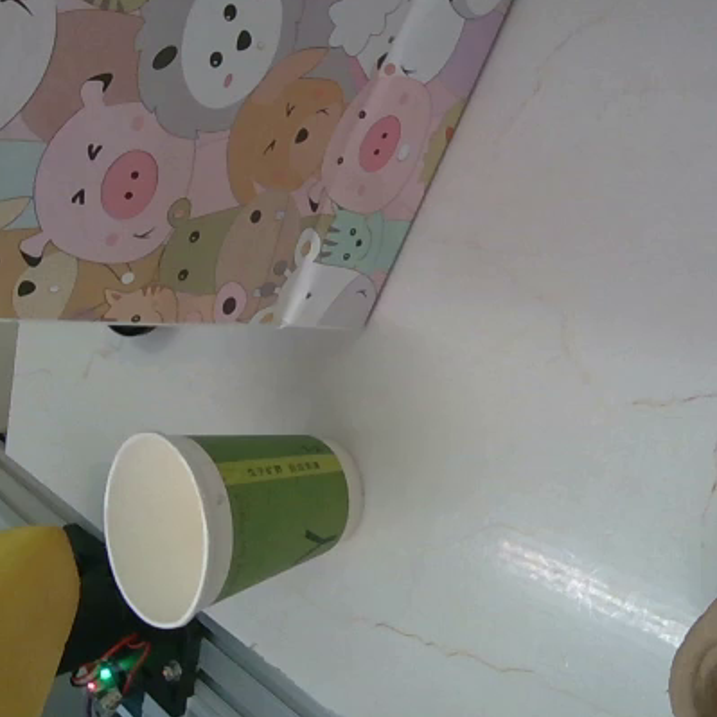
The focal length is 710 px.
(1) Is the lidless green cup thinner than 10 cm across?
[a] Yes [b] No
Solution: [a] Yes
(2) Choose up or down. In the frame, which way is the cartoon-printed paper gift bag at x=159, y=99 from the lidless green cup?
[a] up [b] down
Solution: [a] up
